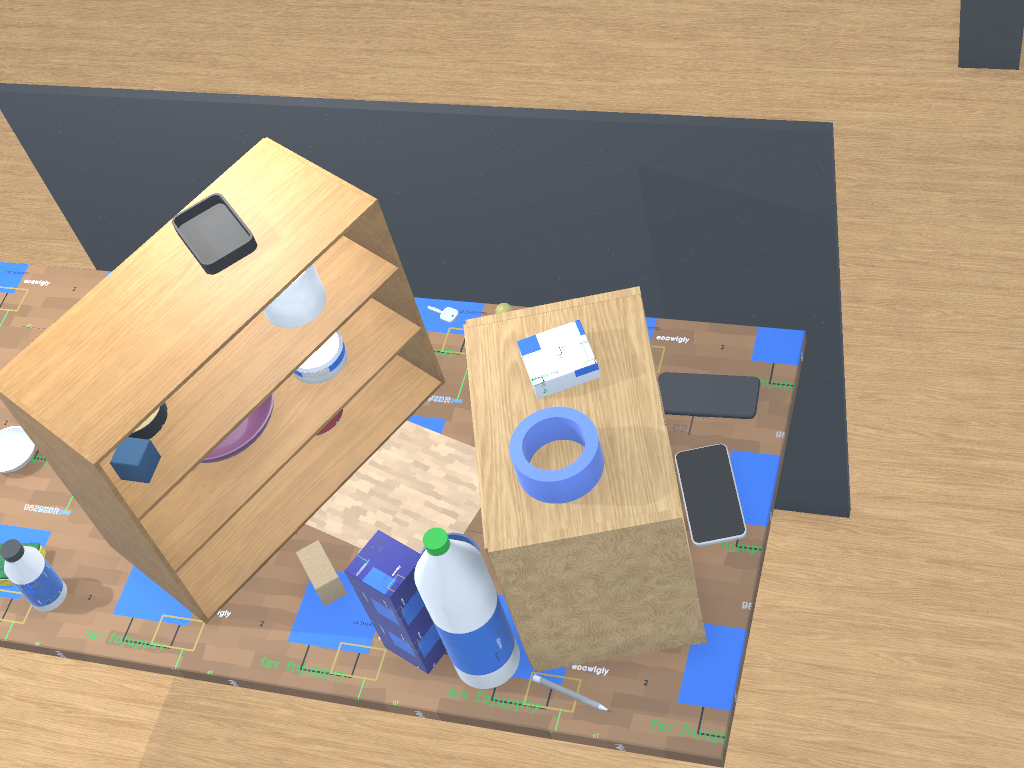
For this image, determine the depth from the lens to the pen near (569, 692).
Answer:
2.11 m
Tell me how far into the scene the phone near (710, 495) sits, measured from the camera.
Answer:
2.25 m
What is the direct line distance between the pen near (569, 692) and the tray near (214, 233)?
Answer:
0.76 m
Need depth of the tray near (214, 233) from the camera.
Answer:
2.16 m
